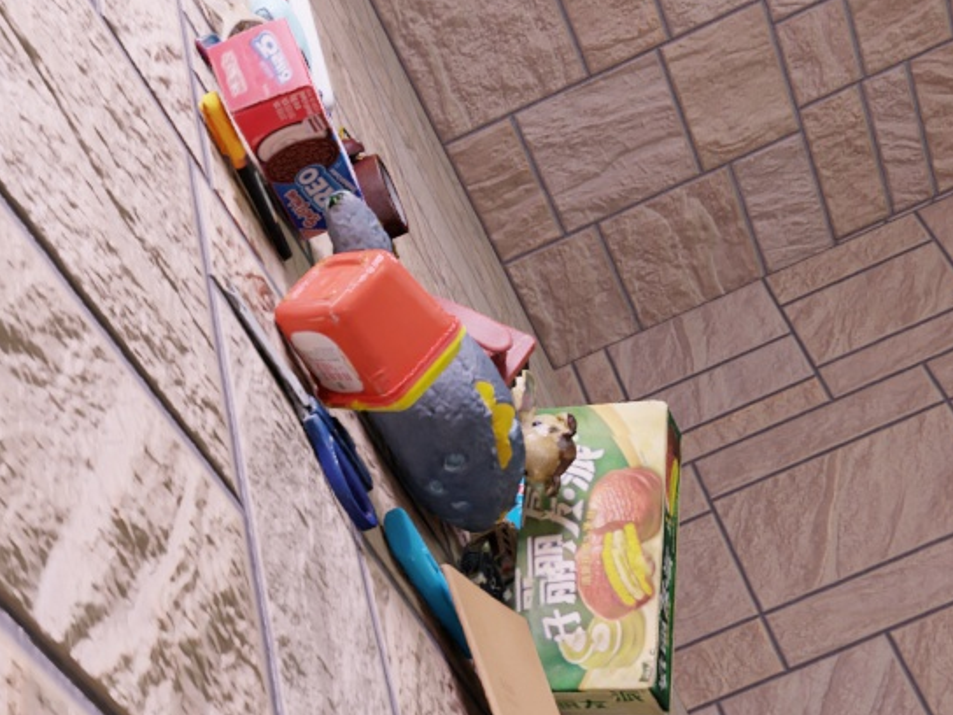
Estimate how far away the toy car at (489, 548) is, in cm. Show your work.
Edge pixels: (507, 514), (507, 583)
True span parallel to the image plane ~ 5.5 cm
Span in pixels = 583 - 514 = 69 px
Focal length ~ 1610 px
Depth = focal length * true span / span in pixels = 1610 * 5.5 / 69 = 128.3 cm
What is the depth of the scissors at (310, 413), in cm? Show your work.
Edge pixels: (227, 286), (367, 533)
True span parallel to the image plane ~ 16.0 cm
Span in pixels = sqrt((367 - 227)**2 + (533 - 286)**2) = 284 px
Depth = focal length * true span / span in pixels = 1610 * 16.0 / 284 = 90.7 cm
